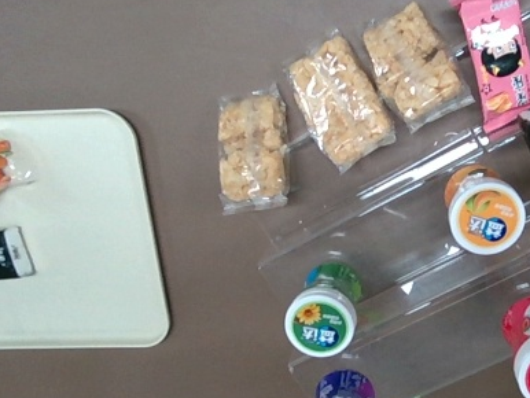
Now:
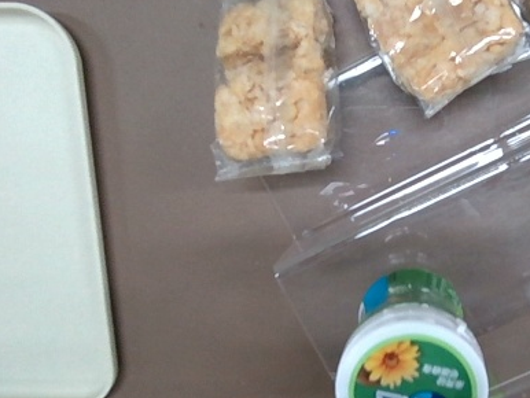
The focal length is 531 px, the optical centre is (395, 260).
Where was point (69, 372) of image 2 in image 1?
[141, 324]
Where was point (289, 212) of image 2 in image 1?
[268, 223]
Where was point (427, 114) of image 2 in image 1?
[341, 172]
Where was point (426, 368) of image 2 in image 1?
[324, 316]
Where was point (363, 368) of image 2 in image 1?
[296, 316]
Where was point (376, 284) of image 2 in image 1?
[313, 272]
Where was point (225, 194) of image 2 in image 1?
[229, 214]
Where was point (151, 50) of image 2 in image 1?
[178, 130]
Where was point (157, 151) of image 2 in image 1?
[186, 190]
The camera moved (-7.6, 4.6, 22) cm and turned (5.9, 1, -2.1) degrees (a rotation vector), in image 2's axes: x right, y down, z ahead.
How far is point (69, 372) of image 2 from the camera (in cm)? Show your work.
Match in image 1: (141, 324)
Lens distortion: small
Without the rotation = (141, 324) rotated by (-5.9, -1, 2.1) degrees = (122, 371)
Parallax in x = 122 − 69 = 53 px
Pixels from centre = 122 − 395 = -273 px
Depth = (focal length × move right − pixels from centre × move ahead) ÷ parallax = (531 × (-7.6) − (-273) × 22) ÷ 53 = (-4035.6 − (-6006)) ÷ 53 = 1970.4 ÷ 53 = 37.2 cm
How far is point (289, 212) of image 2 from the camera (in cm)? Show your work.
Match in image 1: (268, 223)
Lens distortion: small
Without the rotation = (268, 223) rotated by (-5.9, -1, 2.1) degrees = (259, 273)
Parallax in y = 273 − 212 = 61 px
Pixels from centre = 273 − 260 = 13 px
Depth = (focal length × move down − pixels from centre × move ahead) ÷ parallax = (531 × 4.6 − 13 × 22) ÷ 61 = (2442.6 − 286) ÷ 61 = 2156.6 ÷ 61 = 35.4 cm
